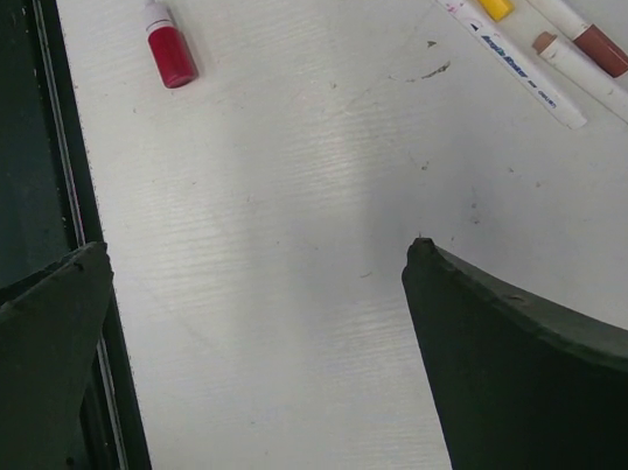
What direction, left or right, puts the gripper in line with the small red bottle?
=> left
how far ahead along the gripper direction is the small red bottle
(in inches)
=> 7.1
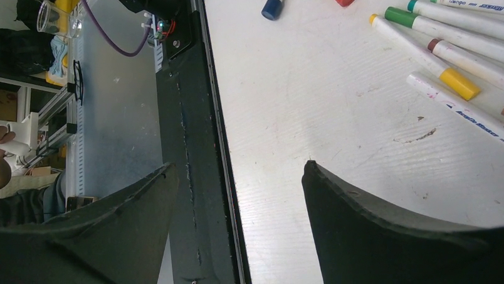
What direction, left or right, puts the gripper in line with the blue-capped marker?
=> right
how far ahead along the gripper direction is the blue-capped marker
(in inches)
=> 10.6
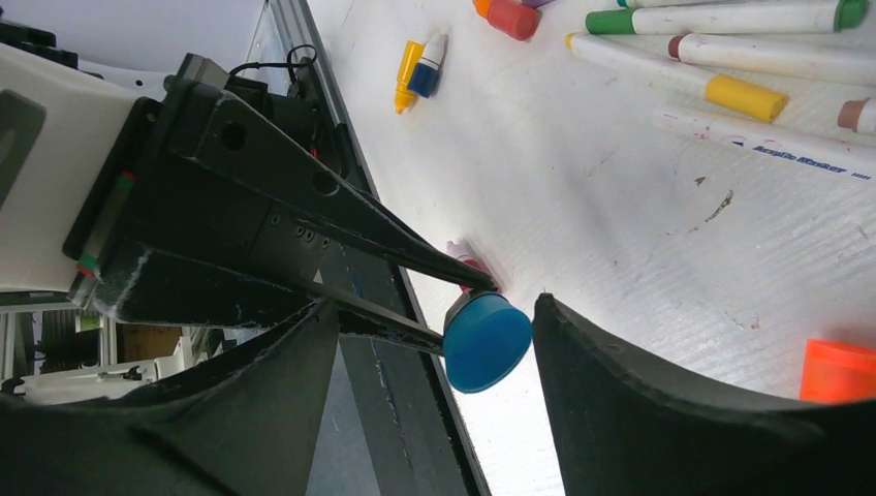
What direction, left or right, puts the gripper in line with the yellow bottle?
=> left
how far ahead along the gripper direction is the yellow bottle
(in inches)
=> 10.5
